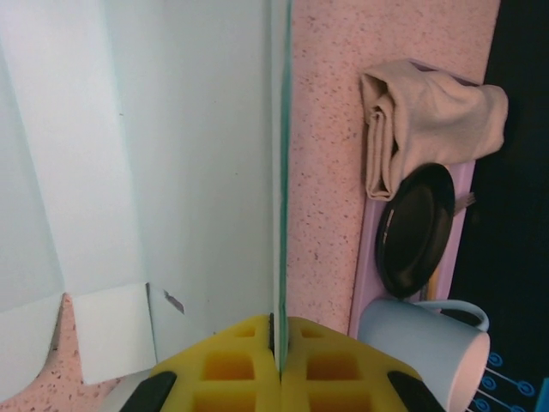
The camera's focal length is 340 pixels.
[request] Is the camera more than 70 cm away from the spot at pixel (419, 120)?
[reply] No
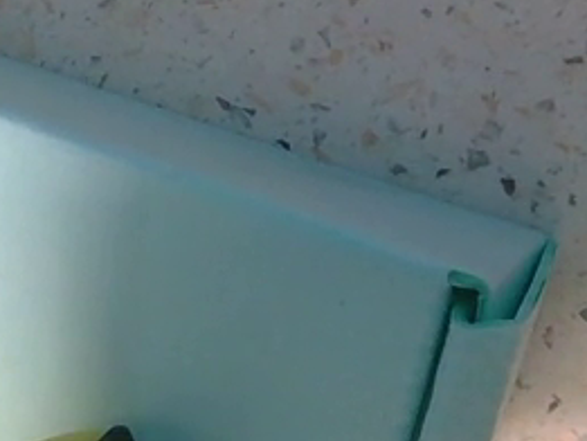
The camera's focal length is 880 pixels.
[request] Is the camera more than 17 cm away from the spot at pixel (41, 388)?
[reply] No
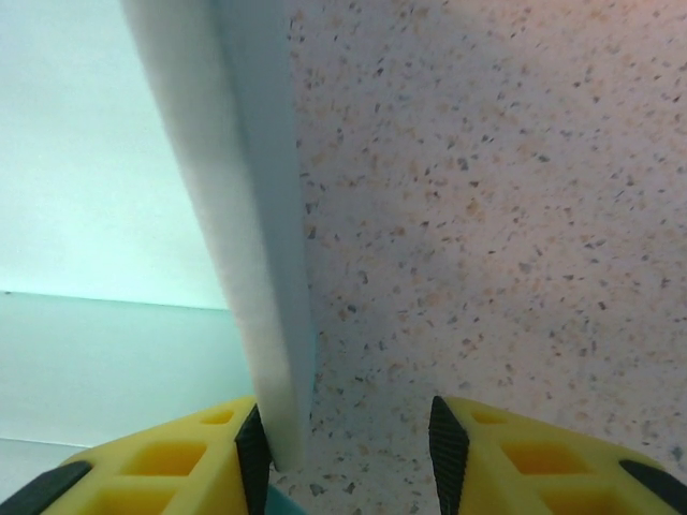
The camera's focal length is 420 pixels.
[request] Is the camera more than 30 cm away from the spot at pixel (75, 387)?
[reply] No
